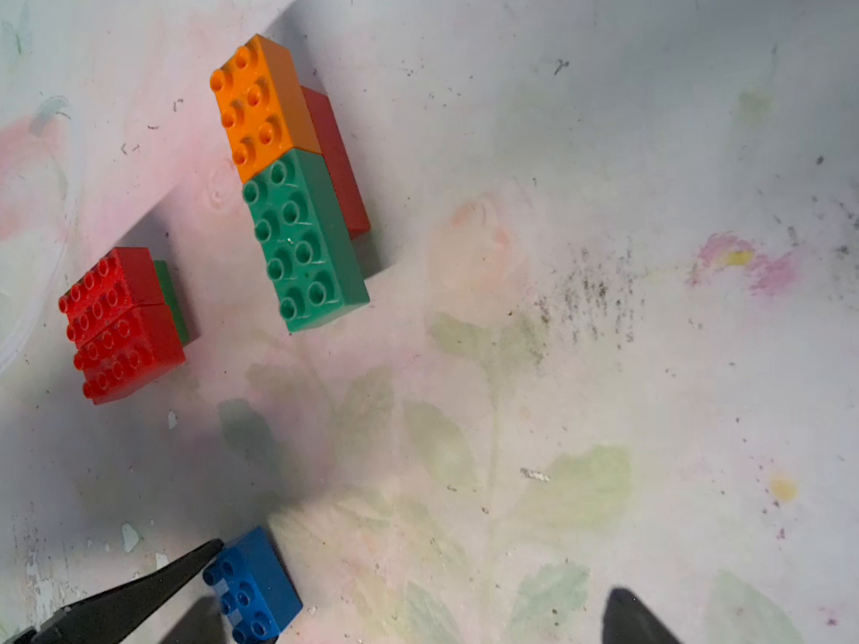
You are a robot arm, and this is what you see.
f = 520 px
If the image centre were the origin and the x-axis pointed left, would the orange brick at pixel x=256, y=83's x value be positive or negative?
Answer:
positive
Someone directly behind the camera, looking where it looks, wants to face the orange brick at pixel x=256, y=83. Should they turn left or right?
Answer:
left
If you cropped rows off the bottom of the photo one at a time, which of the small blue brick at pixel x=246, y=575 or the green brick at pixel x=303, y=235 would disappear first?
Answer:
the small blue brick
